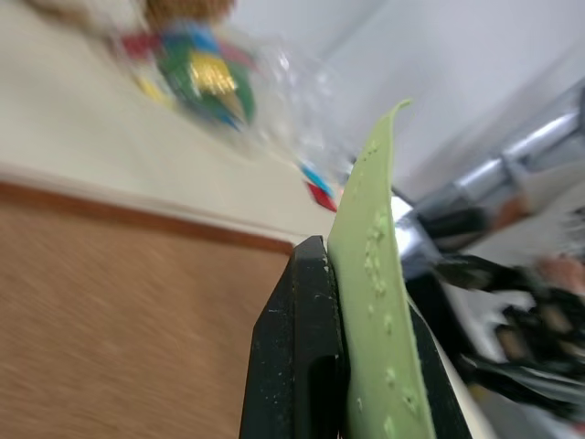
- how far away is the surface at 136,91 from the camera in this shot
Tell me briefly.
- The surface at 136,91 is at a depth of 36.9 cm.
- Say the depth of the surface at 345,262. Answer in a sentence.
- Judging by eye, the surface at 345,262 is 7.0 cm from the camera.
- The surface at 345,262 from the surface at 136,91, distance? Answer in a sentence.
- The distance separating the surface at 345,262 and the surface at 136,91 is roughly 37.2 cm.
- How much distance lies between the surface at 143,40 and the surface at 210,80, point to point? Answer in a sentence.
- In the real scene, the surface at 143,40 and the surface at 210,80 are separated by 8.0 cm, point to point.
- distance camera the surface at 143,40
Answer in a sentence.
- The camera sees the surface at 143,40 at a depth of 34.9 cm.
